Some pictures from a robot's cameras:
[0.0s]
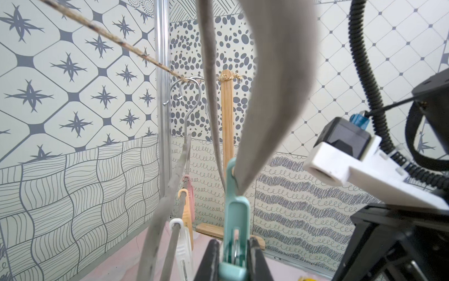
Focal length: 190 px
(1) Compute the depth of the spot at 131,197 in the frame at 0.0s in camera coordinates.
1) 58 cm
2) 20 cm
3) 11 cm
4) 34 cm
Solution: 1)
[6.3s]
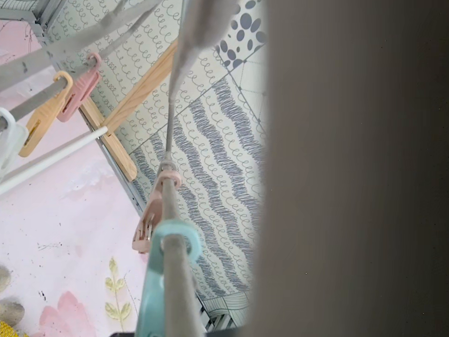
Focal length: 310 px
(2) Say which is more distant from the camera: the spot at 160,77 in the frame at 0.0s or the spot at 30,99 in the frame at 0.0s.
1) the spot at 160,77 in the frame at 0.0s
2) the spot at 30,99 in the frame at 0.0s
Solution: 1)
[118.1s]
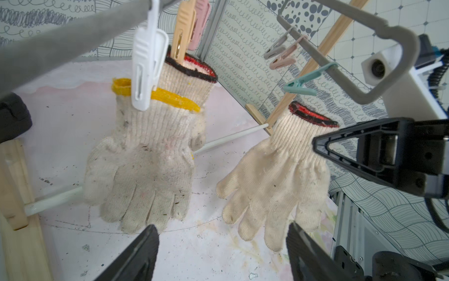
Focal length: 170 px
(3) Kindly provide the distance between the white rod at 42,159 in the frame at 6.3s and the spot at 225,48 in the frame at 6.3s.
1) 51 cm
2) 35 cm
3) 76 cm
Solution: 2)
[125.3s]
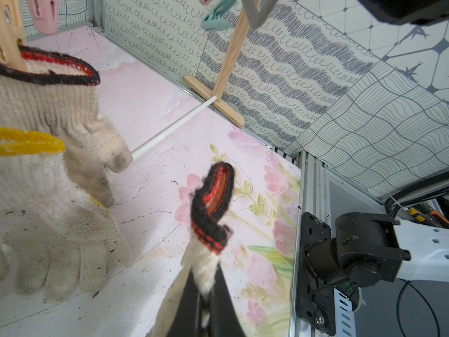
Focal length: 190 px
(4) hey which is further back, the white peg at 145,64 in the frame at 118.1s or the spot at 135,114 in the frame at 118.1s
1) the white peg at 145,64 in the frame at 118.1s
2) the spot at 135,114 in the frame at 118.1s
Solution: 2)
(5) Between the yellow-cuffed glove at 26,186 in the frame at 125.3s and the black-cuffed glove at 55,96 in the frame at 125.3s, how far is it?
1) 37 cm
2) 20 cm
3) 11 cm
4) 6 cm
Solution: 4)
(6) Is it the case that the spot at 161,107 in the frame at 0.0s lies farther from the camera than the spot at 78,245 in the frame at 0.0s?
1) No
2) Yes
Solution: 2)
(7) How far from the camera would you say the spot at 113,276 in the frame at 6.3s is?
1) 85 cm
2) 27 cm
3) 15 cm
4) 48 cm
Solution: 4)
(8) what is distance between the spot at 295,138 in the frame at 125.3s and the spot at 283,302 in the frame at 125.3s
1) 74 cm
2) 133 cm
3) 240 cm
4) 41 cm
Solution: 4)
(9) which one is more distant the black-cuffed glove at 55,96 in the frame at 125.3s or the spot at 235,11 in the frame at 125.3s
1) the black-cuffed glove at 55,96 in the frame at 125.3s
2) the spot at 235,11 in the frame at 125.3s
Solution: 2)
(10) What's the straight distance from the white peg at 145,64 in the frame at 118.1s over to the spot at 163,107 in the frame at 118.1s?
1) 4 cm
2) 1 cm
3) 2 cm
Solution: 1)
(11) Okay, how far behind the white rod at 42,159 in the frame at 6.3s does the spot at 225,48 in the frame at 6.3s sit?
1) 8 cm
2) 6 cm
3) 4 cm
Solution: 1)
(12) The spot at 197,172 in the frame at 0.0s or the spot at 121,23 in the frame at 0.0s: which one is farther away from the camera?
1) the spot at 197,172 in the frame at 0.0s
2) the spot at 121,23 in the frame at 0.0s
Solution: 1)
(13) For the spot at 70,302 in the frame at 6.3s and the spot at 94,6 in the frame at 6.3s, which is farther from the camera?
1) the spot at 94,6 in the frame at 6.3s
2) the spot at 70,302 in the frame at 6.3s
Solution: 1)
